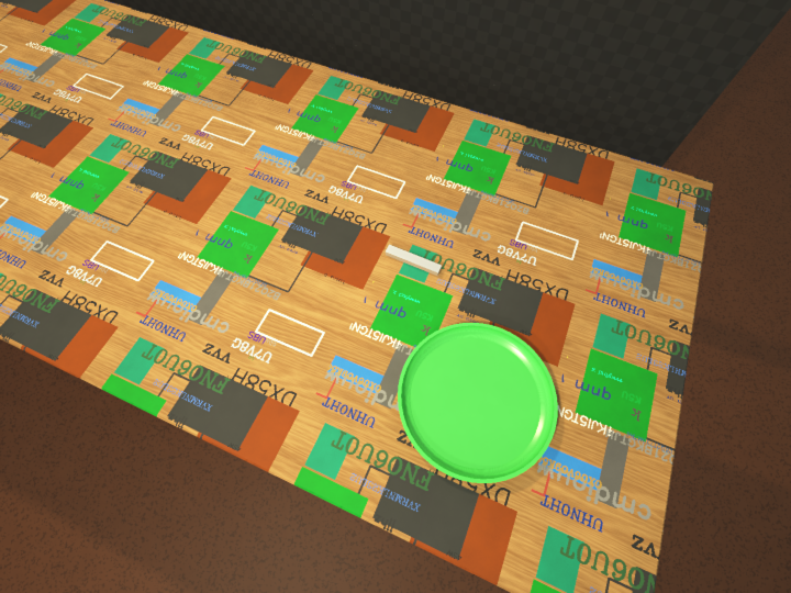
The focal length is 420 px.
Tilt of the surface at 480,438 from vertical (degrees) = 90
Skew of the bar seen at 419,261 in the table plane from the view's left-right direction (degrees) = 25
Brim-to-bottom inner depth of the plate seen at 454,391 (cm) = 1.2
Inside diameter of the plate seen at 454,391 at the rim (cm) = 15.4
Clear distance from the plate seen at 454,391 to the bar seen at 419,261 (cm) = 7.0
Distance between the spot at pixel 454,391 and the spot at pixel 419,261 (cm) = 15.8
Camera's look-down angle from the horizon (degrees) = 65
